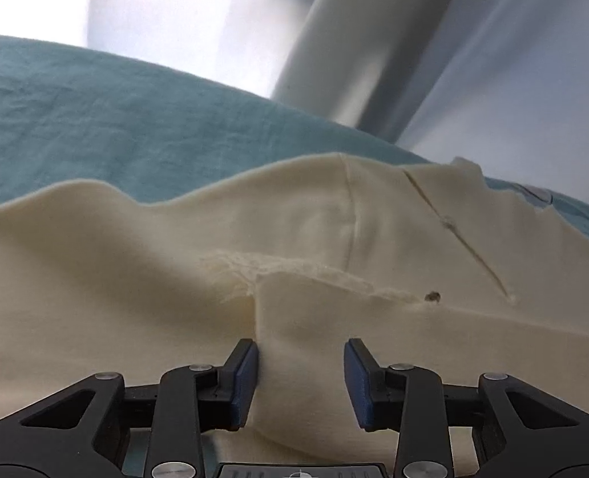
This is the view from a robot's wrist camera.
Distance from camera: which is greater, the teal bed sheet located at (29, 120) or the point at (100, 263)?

The teal bed sheet located at (29, 120) sits farther back.

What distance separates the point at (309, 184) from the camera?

Roughly 25.9 cm.

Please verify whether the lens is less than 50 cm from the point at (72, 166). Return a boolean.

true

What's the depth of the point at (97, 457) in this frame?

Around 6.0 cm.

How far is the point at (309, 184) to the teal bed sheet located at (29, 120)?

Just about 18.7 cm.

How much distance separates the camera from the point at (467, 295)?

Looks like 24.6 cm.

